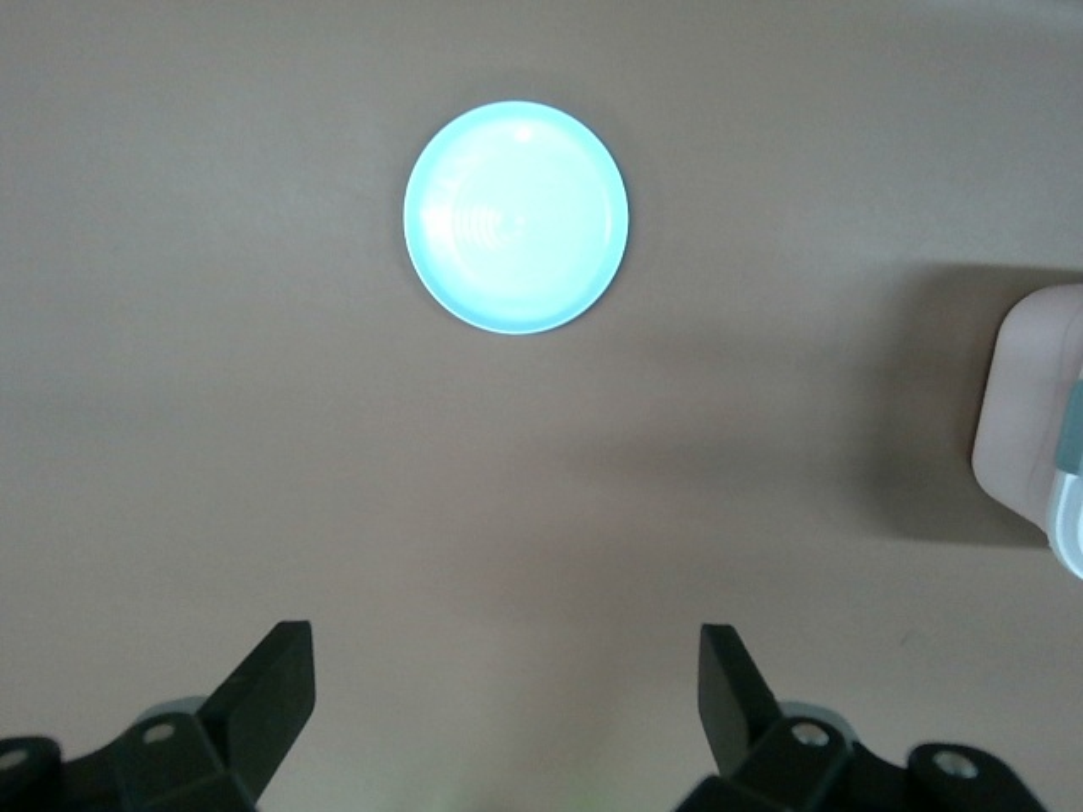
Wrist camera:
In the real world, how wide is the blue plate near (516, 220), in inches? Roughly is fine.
7 in
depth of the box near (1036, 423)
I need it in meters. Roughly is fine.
0.50 m
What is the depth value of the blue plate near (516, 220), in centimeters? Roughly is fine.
55 cm
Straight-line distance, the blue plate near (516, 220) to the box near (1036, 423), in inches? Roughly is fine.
17 in
